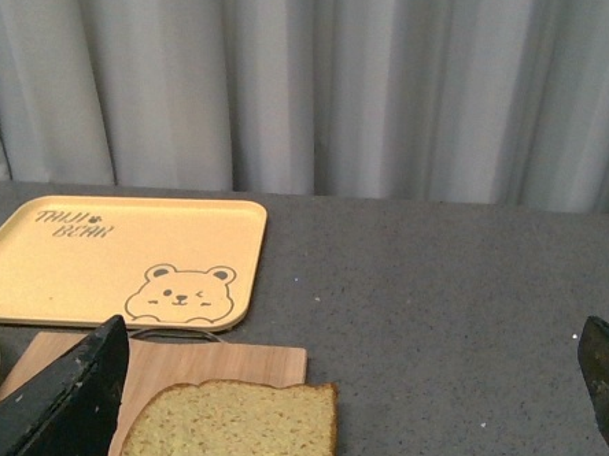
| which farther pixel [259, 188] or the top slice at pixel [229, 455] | Pixel [259, 188] |
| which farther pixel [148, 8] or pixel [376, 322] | Pixel [148, 8] |
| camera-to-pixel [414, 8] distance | 62 centimetres |
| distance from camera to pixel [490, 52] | 63 centimetres |
